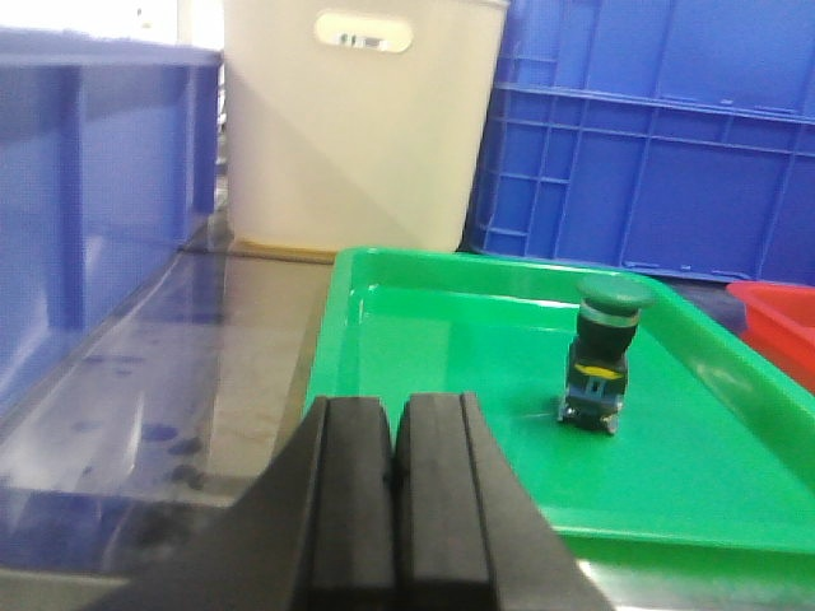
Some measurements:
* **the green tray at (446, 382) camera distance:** 362 mm
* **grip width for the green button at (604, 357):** 27 mm
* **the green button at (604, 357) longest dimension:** 80 mm
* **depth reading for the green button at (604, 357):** 313 mm
